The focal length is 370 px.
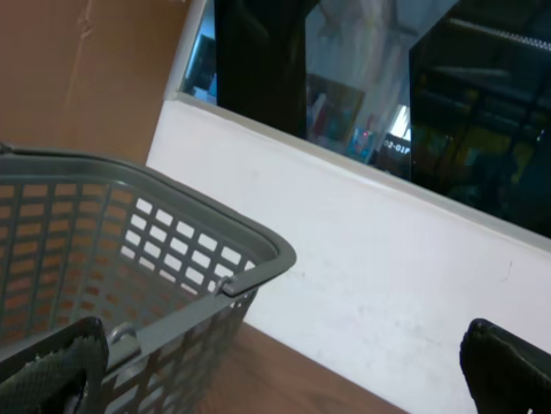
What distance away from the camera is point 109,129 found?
66.7cm

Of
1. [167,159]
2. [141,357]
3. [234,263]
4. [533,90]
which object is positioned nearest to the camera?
[141,357]

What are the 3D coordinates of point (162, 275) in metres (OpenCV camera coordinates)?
(-0.147, 0.089, 0.488)

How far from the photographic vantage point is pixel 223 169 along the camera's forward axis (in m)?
0.753

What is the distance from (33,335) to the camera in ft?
1.534

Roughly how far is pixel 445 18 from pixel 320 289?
52.2 centimetres

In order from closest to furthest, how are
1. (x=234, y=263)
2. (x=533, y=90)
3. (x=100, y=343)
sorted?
1. (x=100, y=343)
2. (x=234, y=263)
3. (x=533, y=90)

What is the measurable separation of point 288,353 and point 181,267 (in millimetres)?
348

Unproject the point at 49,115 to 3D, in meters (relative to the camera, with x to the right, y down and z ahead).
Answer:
(-0.333, -0.135, 0.552)

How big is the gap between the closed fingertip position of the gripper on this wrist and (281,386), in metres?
0.580

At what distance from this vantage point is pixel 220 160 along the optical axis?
75.4 centimetres

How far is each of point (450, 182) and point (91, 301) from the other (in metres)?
0.601

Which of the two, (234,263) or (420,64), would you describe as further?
(420,64)

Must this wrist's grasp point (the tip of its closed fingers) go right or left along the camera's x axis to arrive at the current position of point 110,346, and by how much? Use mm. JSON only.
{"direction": "left", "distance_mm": 78}

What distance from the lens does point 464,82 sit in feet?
2.053

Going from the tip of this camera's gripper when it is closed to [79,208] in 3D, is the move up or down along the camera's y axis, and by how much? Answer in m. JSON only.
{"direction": "up", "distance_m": 0.032}

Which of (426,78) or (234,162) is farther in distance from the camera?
(234,162)

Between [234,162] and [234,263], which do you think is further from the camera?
[234,162]

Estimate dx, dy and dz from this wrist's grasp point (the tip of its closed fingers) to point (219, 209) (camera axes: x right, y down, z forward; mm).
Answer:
(-66, -30, 348)

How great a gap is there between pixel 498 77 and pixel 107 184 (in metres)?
0.631

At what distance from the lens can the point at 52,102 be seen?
1.793 feet

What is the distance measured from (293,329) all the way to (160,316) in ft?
1.070

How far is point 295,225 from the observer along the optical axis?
710 millimetres

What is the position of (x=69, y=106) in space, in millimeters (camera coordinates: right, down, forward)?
(-316, -154, 574)

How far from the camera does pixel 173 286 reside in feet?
1.554

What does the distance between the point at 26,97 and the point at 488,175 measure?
719 mm

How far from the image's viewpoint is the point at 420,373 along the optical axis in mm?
652
